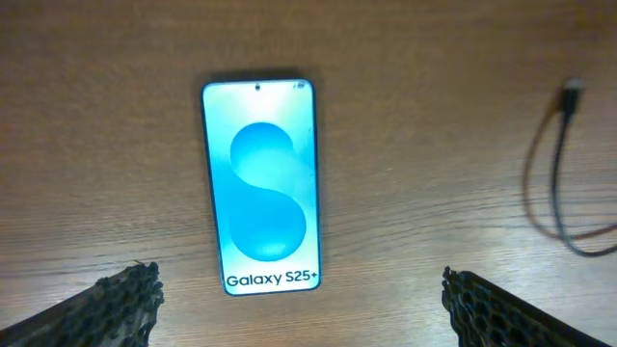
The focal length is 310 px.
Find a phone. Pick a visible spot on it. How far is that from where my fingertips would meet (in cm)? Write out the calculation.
Where the fingertips would meet: pixel (305, 284), depth ≈ 9.5 cm
Phone: pixel (260, 128), depth ≈ 21.3 cm
Forward = object depth − fingertip depth = 21.3 − 9.5 = 11.8 cm
Right of the fingertips ≈ -3.2 cm
Down from the fingertips ≈ -6.5 cm
Distance = √(forward² + right² + down²) = √(11.8² + (-3.2)² + (-6.5)²) = 13.8 cm
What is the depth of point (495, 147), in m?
0.244
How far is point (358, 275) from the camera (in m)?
0.256
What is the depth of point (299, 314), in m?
0.259
